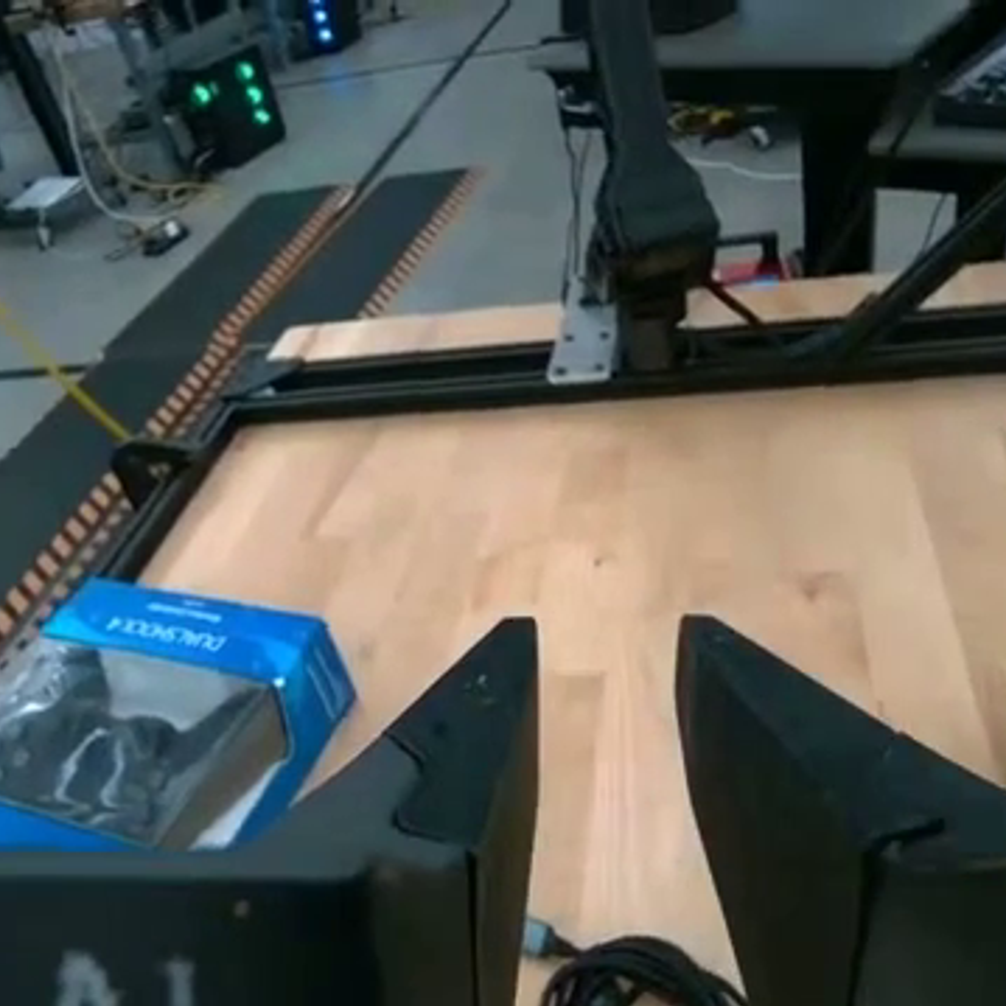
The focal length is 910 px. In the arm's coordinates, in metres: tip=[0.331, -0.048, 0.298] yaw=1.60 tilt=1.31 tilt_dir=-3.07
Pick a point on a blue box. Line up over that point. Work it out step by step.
Blue box: pixel (105, 729)
Going straight down, the gripper lands: below the image
Gap right in the image ≈ -0.257 m
Gap up in the image ≈ 0.228 m
Image right, in the arm's axes = (cos(yaw), sin(yaw)) = (cos(1.60), sin(1.60)) = (-0.029, 1.000)
Image up, in the arm's axes = (-sin(yaw), cos(yaw)) = (-1.000, -0.029)
Move = gap right × image right + gap up × image up = -0.257 × (-0.029, 1.000) + 0.228 × (-1.000, -0.029) = (-0.221, -0.264) m
New position = tip + move = (0.331, -0.048) + (-0.221, -0.264) = (0.110, -0.312) m
Length of the move = √((-0.221)² + (-0.264)²) = 0.344 m
Lined up before the move (within 0.02 m)? 0.344 ≥ 0.02, so no
